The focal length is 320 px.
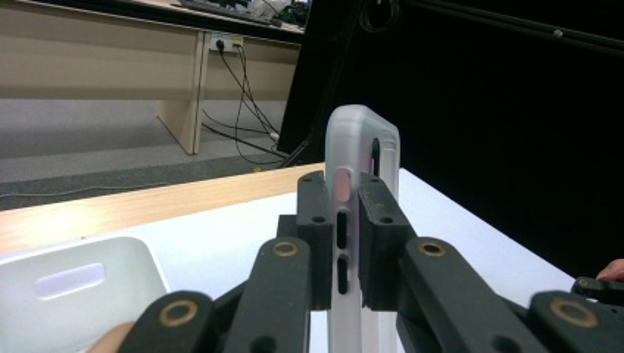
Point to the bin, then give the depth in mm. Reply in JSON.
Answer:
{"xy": [77, 283], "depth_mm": 239}

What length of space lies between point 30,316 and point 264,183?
37.1cm

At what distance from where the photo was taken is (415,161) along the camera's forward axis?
1.279 meters

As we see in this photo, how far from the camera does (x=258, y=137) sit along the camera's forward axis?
2.174 meters

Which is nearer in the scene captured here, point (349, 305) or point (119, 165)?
point (349, 305)

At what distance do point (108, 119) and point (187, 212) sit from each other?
1.855 m

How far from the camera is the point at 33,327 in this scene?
8.75 inches

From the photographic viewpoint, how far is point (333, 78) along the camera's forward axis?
4.826 feet

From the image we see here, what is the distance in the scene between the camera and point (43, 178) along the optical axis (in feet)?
4.463

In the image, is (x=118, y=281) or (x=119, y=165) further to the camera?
(x=119, y=165)

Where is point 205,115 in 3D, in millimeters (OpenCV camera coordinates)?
(-719, -416, 2180)

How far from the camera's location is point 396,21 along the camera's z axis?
48.64 inches

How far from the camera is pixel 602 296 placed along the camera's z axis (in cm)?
25.1

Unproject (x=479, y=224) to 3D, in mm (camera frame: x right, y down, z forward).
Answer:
(309, 88, 581)

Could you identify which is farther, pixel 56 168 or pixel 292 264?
pixel 56 168

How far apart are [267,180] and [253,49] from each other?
125.6cm

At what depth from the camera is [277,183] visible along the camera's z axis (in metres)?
0.571

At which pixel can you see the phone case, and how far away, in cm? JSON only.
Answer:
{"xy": [352, 216], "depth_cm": 10.1}

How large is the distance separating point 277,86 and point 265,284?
1.855 metres
